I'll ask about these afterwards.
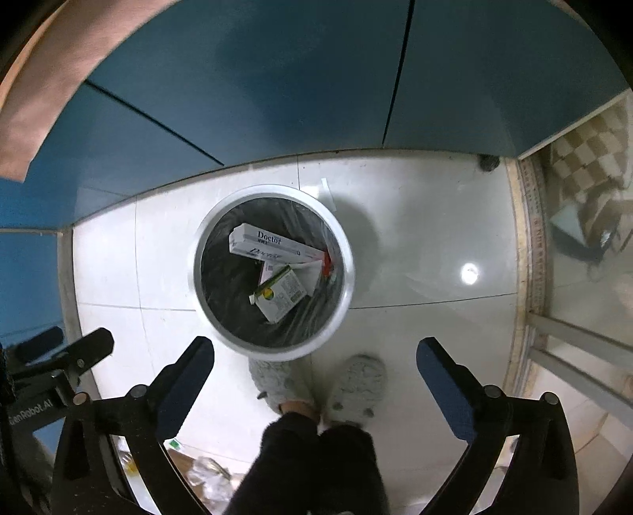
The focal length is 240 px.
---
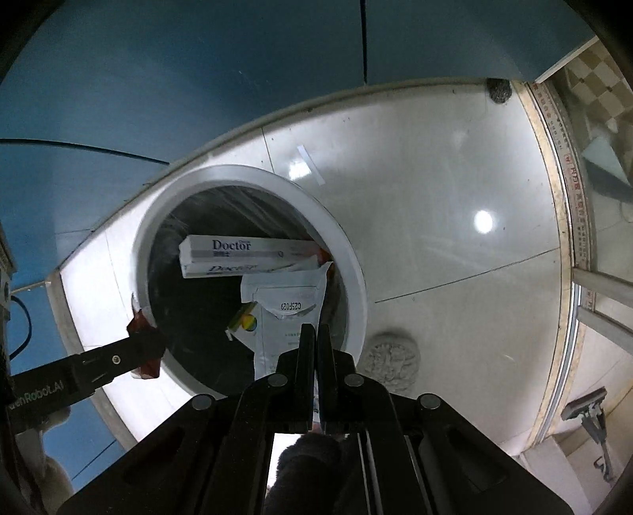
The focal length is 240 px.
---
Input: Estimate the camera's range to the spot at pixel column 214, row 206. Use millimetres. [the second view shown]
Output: The spot at pixel column 214, row 206 has a depth from the camera of 234 mm.
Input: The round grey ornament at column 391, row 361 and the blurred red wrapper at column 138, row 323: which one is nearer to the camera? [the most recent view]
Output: Of the round grey ornament at column 391, row 361 and the blurred red wrapper at column 138, row 323, nearest the camera position is the blurred red wrapper.
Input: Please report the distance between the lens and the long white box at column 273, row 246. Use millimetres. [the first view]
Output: Along the camera's viewing axis, the long white box at column 273, row 246 is 424 mm out.
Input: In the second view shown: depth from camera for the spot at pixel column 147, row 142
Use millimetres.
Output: From the lens, the spot at pixel column 147, row 142 is about 247 mm away.
